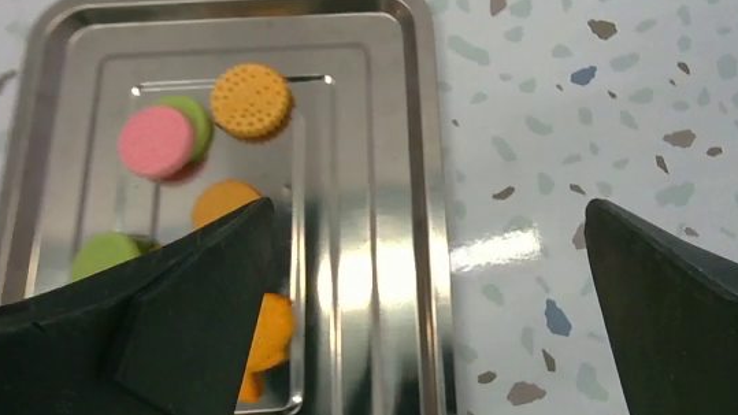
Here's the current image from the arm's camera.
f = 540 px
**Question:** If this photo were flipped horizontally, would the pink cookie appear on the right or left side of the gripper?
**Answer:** Right

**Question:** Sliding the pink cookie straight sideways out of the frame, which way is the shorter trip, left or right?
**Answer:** Left

